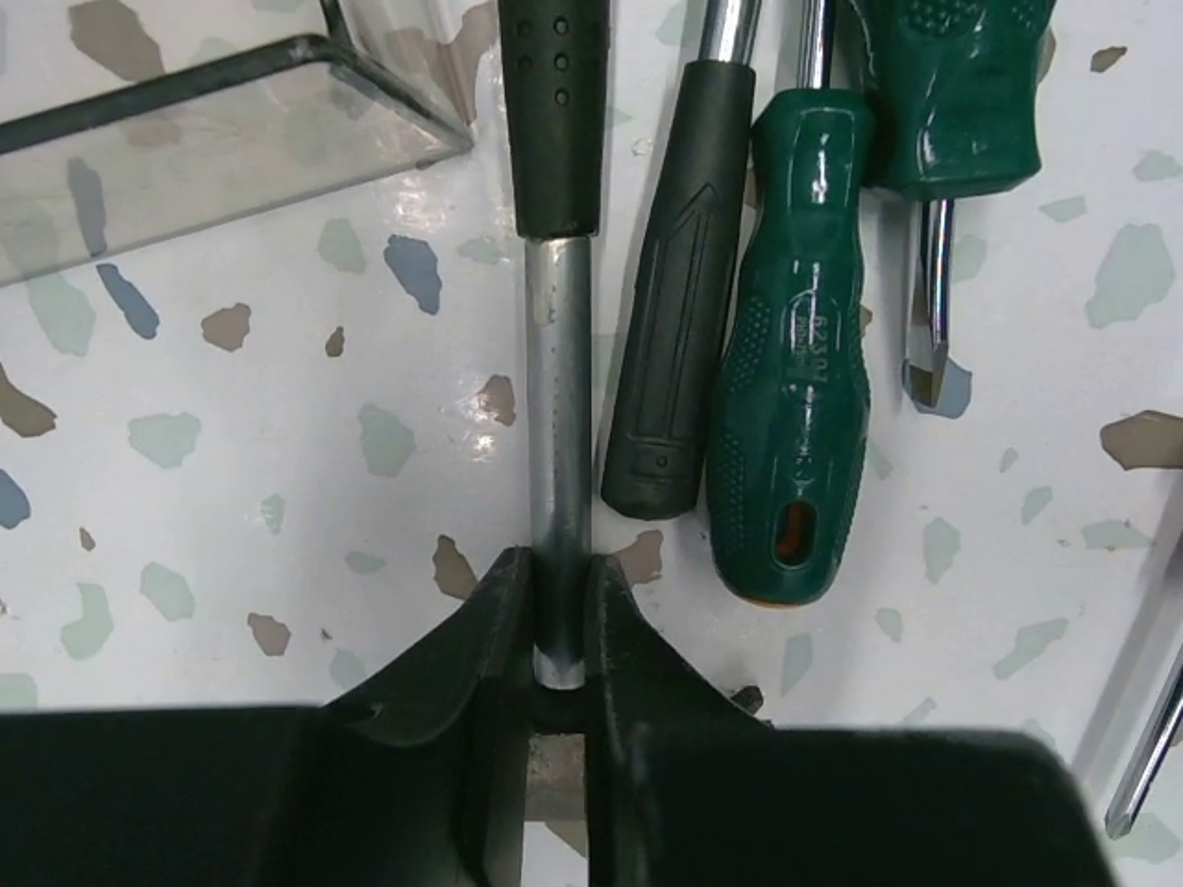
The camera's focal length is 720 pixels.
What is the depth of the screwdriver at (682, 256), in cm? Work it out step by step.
Physical span: about 1.6 cm
Edge pixels: (641, 250), (734, 265)
Span in pixels = sqrt((734 - 641)^2 + (265 - 250)^2) = 94 px
Depth = focal length * physical span / span in pixels = 720 * 1.6 / 94 = 12.3 cm
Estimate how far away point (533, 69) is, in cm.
11.4
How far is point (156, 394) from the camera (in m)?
0.145
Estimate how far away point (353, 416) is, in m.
0.145
